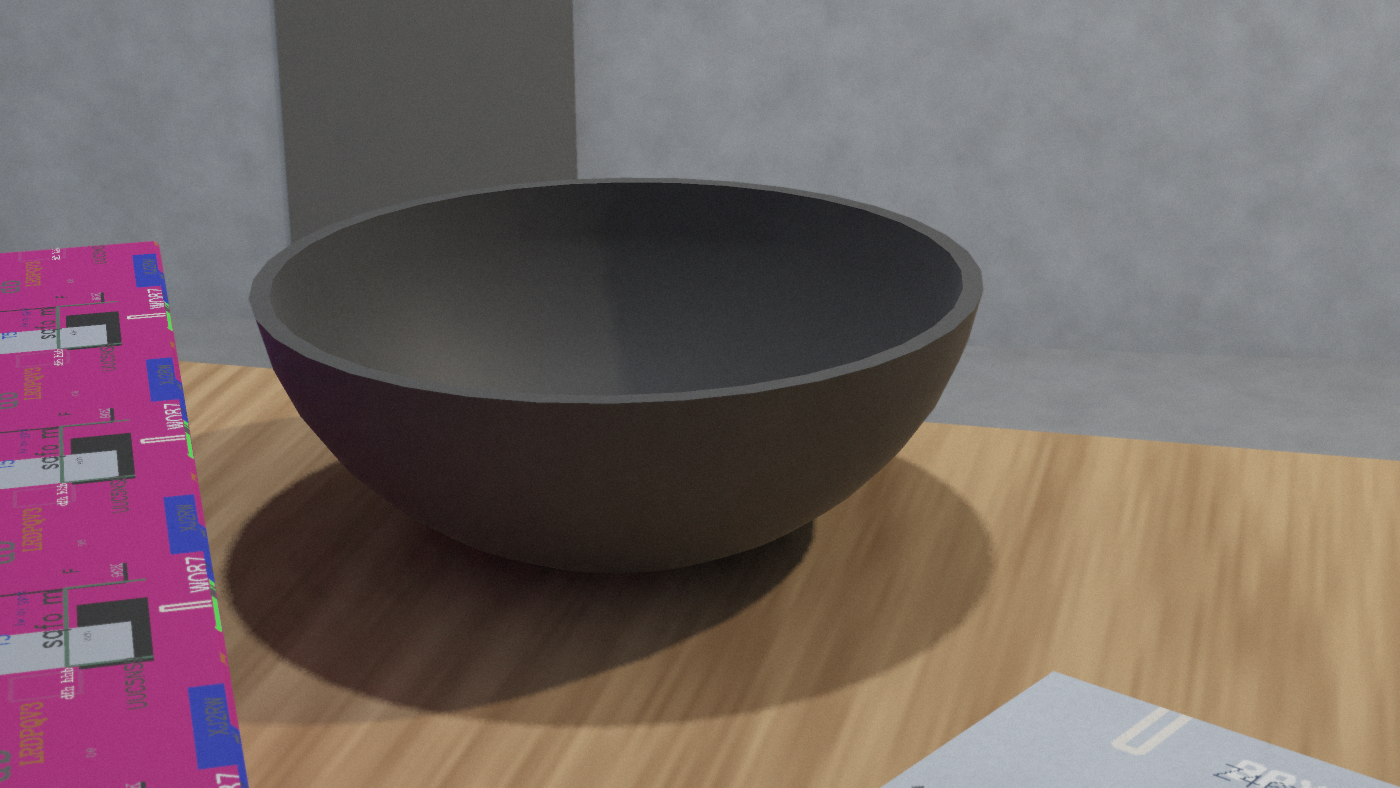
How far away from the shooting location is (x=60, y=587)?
0.268 meters

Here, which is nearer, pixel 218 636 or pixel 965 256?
pixel 218 636

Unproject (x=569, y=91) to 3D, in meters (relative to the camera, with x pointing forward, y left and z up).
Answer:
(2.701, 0.147, 0.340)

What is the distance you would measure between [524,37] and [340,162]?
277 mm

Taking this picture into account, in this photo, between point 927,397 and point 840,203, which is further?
point 840,203

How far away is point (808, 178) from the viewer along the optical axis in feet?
8.941

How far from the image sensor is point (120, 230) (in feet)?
9.396

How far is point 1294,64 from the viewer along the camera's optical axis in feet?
8.550

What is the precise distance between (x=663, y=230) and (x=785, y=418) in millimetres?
99

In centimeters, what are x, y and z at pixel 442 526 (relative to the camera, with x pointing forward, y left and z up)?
(34.2, 3.7, -1.9)

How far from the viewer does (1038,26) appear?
2630 mm

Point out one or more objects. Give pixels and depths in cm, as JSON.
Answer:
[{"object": "bowl", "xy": [617, 329], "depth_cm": 41.0}]

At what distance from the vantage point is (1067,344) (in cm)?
275.2

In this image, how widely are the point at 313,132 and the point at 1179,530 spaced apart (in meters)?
2.482

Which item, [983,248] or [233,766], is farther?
[983,248]

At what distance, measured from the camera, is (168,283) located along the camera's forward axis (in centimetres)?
287.9

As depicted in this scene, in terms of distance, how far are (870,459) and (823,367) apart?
0.184ft

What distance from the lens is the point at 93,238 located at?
2.872 metres
